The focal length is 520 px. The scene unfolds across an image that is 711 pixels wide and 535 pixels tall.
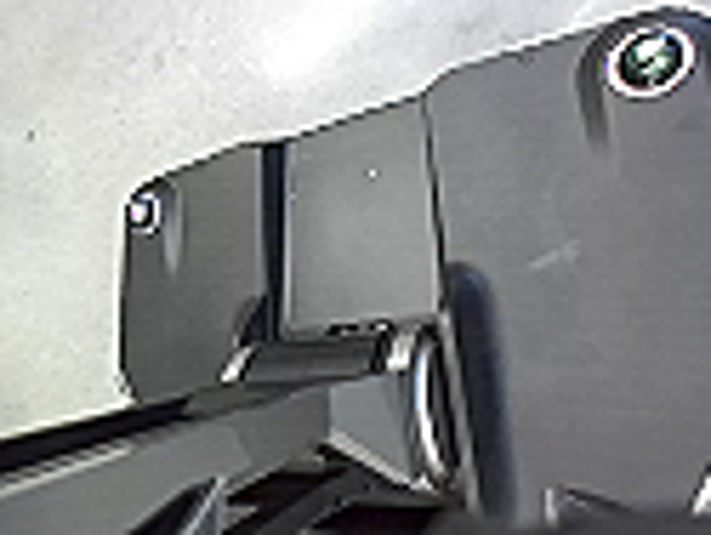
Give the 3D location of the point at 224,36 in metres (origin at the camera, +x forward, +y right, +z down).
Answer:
(0.901, -0.234, -0.412)

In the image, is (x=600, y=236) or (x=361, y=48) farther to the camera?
(x=361, y=48)

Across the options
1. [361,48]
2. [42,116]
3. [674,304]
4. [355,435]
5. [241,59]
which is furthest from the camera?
[42,116]

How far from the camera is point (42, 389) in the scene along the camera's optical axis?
108.5 cm

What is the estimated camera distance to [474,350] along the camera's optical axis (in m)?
0.424

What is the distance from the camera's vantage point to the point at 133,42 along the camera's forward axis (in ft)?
3.233

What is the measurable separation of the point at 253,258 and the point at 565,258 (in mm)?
311

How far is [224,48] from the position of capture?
90.1 cm

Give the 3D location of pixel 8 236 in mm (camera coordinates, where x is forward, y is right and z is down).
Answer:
(1102, -781, -71)

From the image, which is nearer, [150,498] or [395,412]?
[150,498]

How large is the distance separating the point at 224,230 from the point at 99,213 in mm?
577

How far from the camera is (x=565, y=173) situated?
16.66 inches

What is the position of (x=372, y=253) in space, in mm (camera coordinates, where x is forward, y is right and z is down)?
(531, 17, -15)

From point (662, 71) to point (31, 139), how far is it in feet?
3.813

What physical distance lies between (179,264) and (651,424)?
490 millimetres

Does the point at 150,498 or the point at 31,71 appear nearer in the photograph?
the point at 150,498

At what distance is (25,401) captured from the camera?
44.16 inches

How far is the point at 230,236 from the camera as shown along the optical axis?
0.576 metres

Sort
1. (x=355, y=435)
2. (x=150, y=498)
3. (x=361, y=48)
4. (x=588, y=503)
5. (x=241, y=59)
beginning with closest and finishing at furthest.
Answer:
(x=588, y=503)
(x=150, y=498)
(x=355, y=435)
(x=361, y=48)
(x=241, y=59)

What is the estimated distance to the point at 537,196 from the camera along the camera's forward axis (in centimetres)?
42.9

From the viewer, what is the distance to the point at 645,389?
380mm

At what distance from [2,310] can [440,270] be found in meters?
1.073

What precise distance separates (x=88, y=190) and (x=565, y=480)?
993 millimetres
